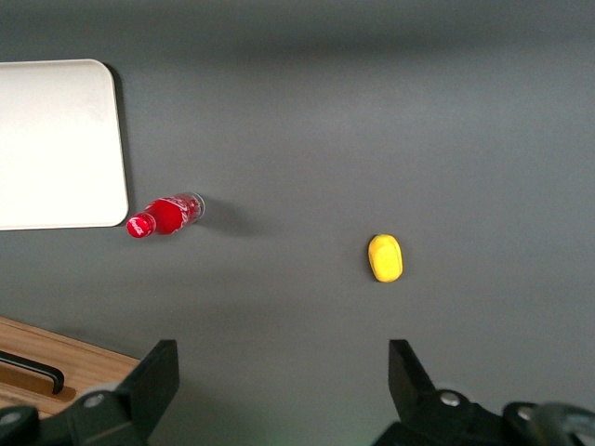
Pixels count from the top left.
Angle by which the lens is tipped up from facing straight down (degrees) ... 10
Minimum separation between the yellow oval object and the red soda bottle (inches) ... 10.7
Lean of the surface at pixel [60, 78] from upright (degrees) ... 89
